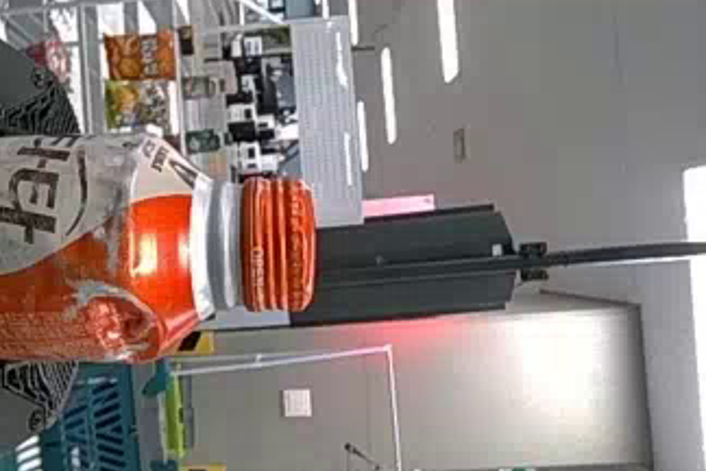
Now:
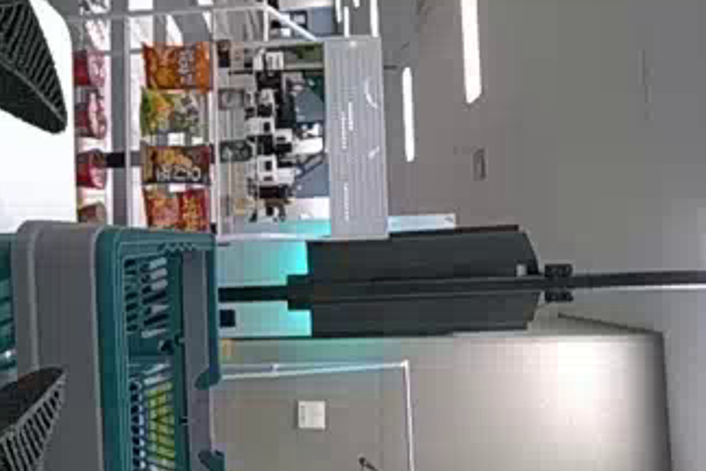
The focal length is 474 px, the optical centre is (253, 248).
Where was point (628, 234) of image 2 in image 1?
[605, 208]
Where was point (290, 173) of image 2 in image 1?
[274, 159]
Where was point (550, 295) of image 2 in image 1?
[526, 274]
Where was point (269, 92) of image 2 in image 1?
[248, 78]
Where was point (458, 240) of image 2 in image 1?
[433, 223]
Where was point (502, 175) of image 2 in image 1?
[481, 154]
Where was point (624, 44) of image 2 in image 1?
[596, 17]
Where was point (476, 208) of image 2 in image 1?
[458, 189]
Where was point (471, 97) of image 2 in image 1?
[449, 76]
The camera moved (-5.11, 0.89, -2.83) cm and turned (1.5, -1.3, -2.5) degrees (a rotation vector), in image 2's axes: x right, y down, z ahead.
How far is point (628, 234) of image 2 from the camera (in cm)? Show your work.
Match in image 1: (605, 208)
Lens distortion: small
Corrected for the turn = (605, 208) rotated by (-1.5, 1.3, 2.5) degrees = (623, 236)
Disparity in x = 623 - 628 = -5 px, too small to triangulate
Depth ≈ 225.5 cm
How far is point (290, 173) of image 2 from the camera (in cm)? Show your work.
Match in image 1: (274, 159)
Lens distortion: small
Corrected for the turn = (274, 159) rotated by (-1.5, 1.3, 2.5) degrees = (288, 173)
Disparity in x = 288 - 290 = -2 px, too small to triangulate
Depth ≈ 782.2 cm
